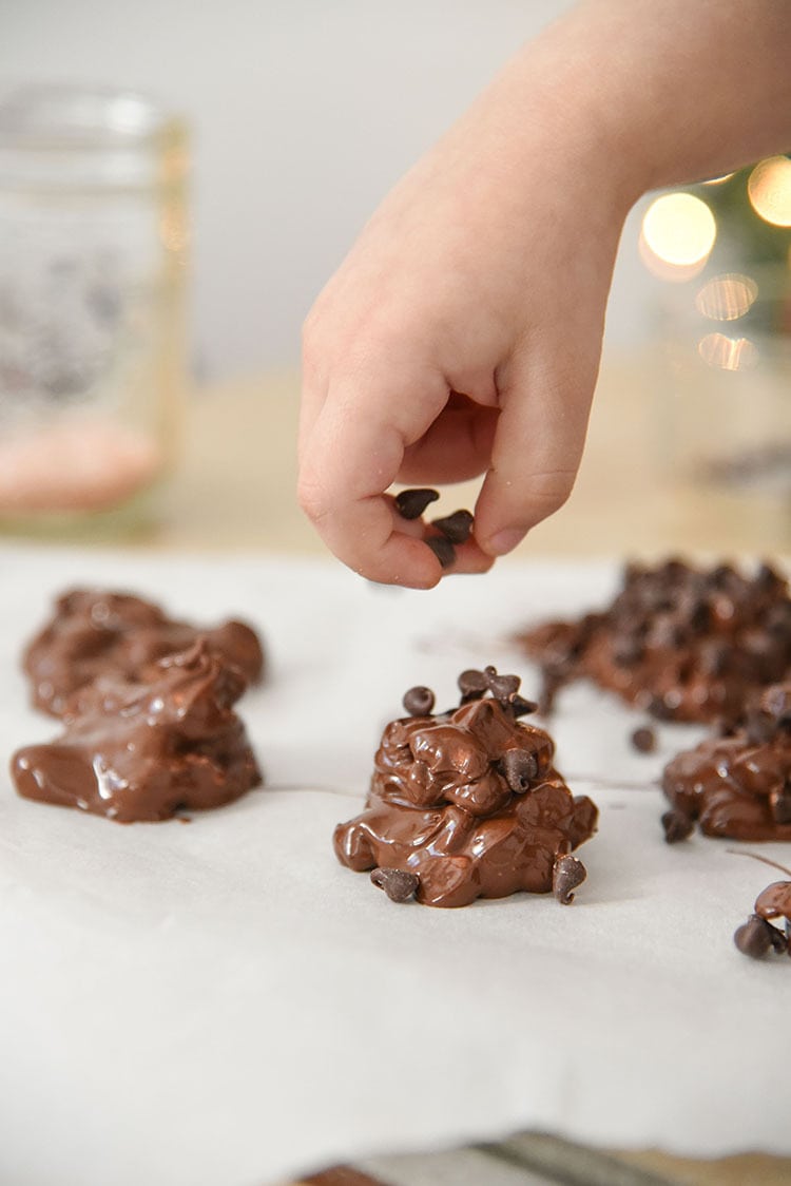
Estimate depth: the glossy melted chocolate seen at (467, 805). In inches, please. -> 17
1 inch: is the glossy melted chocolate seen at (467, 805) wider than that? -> Yes.
